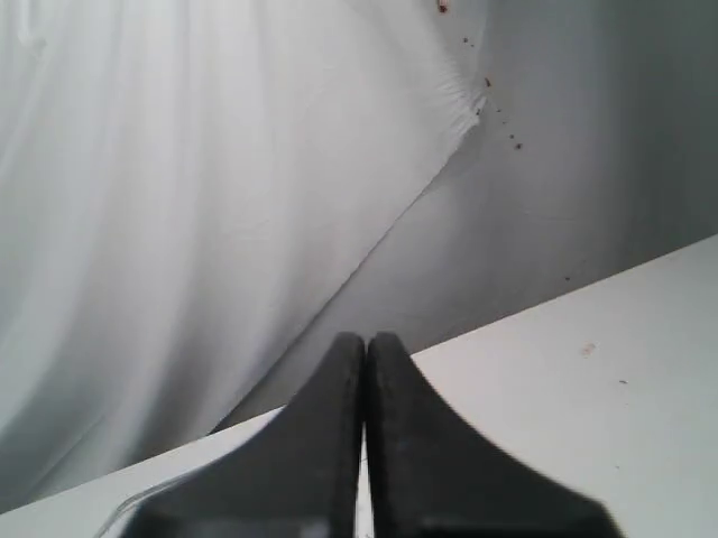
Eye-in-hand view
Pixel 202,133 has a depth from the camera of 95 centimeters.
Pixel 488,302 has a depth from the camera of 102 centimeters.
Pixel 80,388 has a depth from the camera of 112 centimeters.
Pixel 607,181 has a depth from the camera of 93 centimeters.
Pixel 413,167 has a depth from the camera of 94 centimeters.
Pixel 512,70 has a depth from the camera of 89 centimeters.
